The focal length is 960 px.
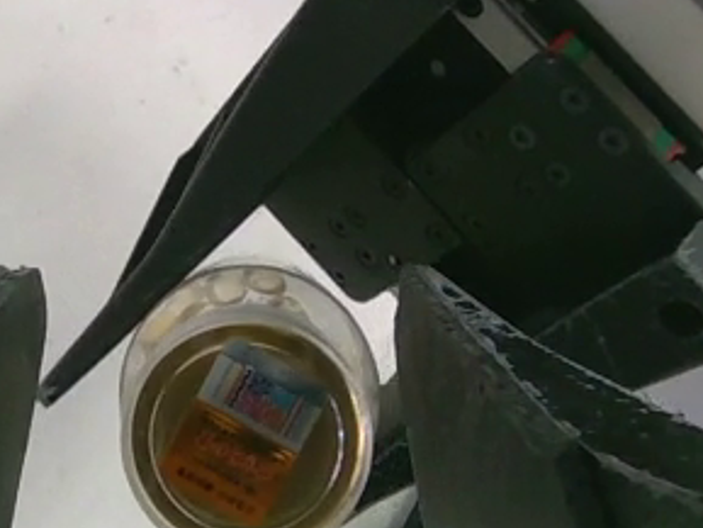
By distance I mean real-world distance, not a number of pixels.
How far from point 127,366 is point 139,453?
0.060 feet

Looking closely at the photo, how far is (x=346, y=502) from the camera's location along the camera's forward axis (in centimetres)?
15.6

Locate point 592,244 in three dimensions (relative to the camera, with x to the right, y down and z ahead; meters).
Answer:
(0.046, -0.004, 0.194)

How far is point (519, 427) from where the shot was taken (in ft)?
0.298

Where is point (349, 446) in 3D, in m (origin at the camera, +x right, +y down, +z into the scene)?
(-0.001, 0.028, 0.154)

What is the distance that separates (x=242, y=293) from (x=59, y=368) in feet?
0.181

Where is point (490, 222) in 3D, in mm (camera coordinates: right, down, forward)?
(28, -9, 206)

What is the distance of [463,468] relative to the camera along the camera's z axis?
112 millimetres

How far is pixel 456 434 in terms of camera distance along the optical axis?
11.6 centimetres

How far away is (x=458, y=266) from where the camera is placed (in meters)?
0.221

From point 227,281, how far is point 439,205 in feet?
0.186

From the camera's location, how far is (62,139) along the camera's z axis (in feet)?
1.459

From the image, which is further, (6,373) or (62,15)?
(62,15)

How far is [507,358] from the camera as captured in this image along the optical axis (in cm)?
10.6

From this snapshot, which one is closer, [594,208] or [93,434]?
[594,208]

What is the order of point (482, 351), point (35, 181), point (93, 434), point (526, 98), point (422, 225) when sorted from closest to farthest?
1. point (482, 351)
2. point (526, 98)
3. point (422, 225)
4. point (93, 434)
5. point (35, 181)

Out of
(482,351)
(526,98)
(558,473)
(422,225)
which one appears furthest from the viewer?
(422,225)

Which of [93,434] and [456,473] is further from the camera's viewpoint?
[93,434]

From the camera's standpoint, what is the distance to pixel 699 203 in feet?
0.582

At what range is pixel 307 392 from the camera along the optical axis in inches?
5.96

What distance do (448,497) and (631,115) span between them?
8.7 centimetres

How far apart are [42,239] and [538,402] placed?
35.7 centimetres

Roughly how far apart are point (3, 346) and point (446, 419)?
0.187 feet
